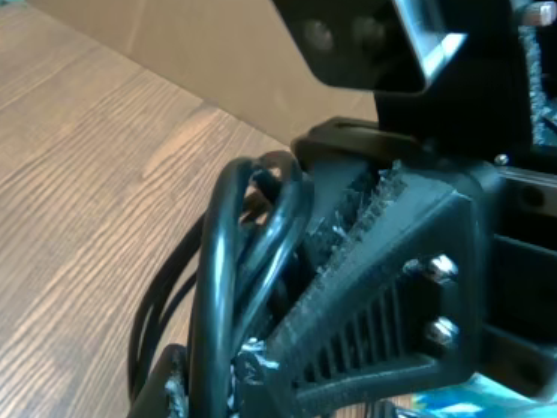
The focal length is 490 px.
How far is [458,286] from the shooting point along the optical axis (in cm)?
13.3

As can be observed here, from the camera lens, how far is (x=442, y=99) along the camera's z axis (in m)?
0.149

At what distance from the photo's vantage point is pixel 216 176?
28.40 inches

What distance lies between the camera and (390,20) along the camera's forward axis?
11.8 centimetres

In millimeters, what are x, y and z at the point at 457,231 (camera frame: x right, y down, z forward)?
(44, 6, 127)

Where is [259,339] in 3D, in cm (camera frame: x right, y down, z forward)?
(-0.4, 2.9, 10.9)

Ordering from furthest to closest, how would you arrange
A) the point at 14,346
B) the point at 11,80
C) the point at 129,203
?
the point at 11,80, the point at 129,203, the point at 14,346

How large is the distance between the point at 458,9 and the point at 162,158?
0.618m

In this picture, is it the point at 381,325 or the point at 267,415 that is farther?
the point at 381,325

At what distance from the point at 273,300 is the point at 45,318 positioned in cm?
41.8

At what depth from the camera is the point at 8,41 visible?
28.16 inches

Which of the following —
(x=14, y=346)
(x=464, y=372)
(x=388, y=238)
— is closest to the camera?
(x=388, y=238)

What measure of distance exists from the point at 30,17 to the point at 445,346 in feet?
2.887

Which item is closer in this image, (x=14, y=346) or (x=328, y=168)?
(x=328, y=168)

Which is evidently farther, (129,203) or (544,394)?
(129,203)

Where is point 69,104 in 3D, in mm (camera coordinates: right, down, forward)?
(-308, -154, 683)

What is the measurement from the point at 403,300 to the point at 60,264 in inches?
18.15

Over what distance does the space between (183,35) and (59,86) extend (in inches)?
8.69

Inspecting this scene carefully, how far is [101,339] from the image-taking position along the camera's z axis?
469mm

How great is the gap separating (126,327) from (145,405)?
456 mm

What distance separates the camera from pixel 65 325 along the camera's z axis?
46.0cm

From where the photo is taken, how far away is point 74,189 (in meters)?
0.581

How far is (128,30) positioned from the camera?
0.805 meters
